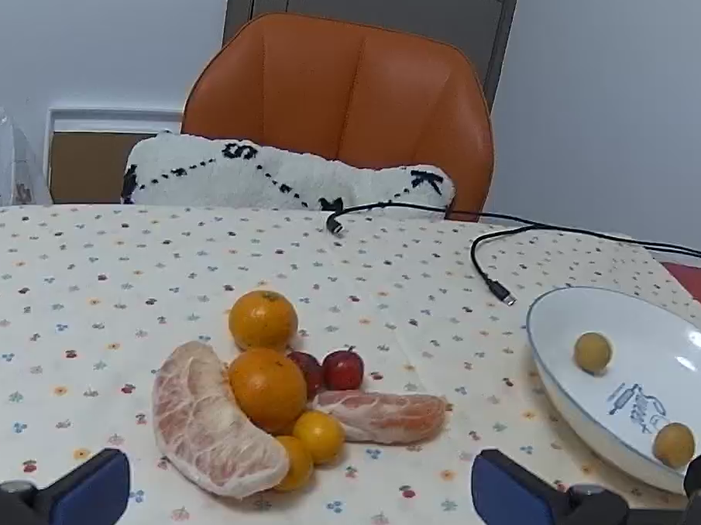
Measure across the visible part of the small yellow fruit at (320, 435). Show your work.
Real size ≈ 2.5 cm
Endpoints: (304, 413), (336, 457)
Size in pixels = sqrt((336 - 304)^2 + (457 - 413)^2) = 54 px
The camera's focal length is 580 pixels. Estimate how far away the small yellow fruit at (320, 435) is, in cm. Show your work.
Depth = focal length * real size / size in pixels = 580 * 2.5 / 54 = 26.9 cm
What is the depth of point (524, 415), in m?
0.321
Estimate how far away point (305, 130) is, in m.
0.877
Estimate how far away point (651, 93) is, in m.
1.066
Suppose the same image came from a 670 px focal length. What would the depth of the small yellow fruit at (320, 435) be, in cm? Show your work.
Depth = focal length * real size / size in pixels = 670 * 2.5 / 54 = 31.0 cm
